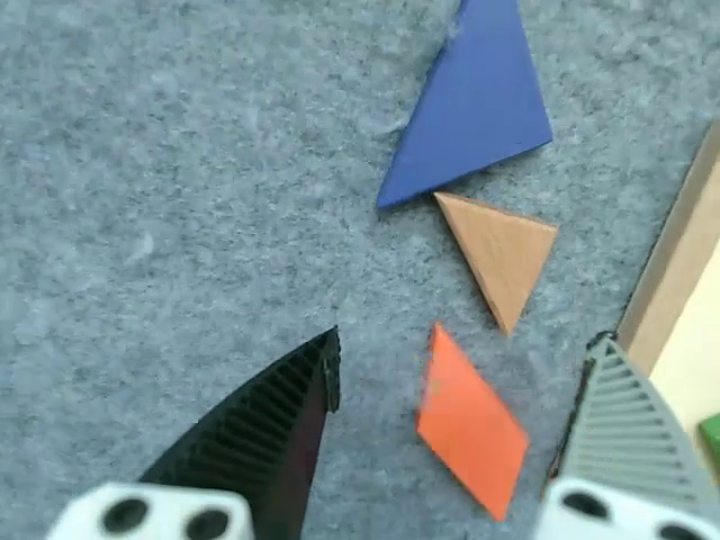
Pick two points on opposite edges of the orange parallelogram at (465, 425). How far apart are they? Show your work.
Real size ≈ 2.6 cm
Edges: (433, 451), (500, 398)
Size in the image = sqrt((500 - 433)^2 + (451 - 398)^2) = 85 px
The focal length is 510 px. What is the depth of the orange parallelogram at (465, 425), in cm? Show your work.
Distance from the camera = focal length * real size / size in the image = 510 * 2.6 / 85 = 15.6 cm
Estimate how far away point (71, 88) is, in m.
0.132
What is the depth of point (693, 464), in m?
0.079
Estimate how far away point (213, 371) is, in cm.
16.0
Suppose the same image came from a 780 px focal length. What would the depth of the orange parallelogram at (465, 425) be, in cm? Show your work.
Distance from the camera = focal length * real size / size in the image = 780 * 2.6 / 85 = 23.9 cm
